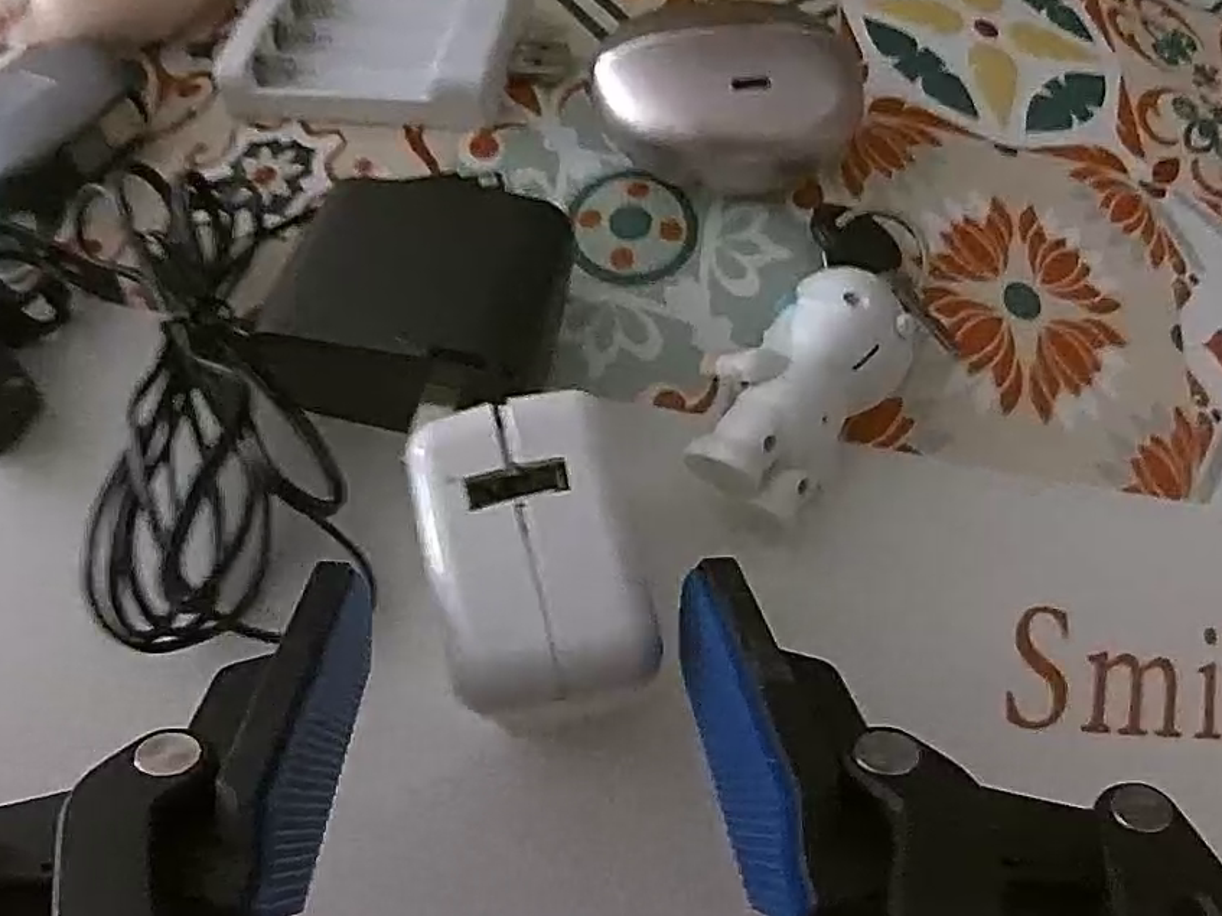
1. Should a person facing the camera turn right to look at the little white figurine @ (843,346)?
no
2. To make space for a caption beside the white charger @ (522,528), away from the little white figurine @ (843,346), should the image be padded on the right or left edge?
left
